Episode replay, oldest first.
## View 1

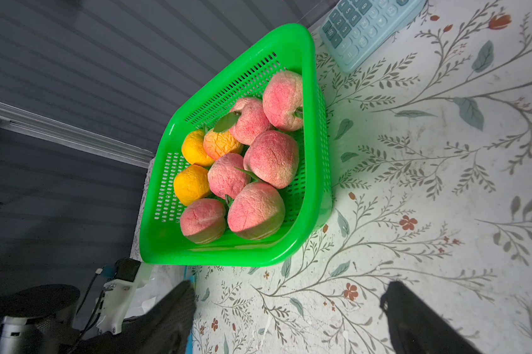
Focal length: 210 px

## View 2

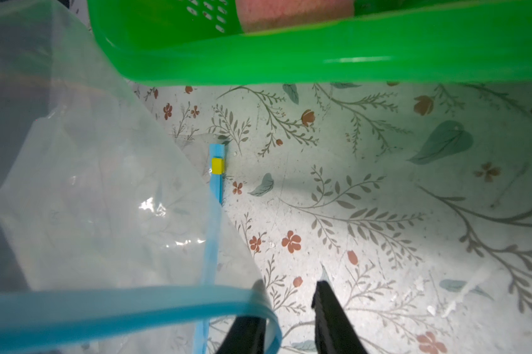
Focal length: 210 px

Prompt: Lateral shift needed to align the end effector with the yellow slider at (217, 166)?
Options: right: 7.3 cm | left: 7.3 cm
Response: left: 7.3 cm

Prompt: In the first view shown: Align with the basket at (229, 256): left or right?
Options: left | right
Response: left

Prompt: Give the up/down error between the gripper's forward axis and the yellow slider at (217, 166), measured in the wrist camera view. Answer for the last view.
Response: up: 0.3 cm

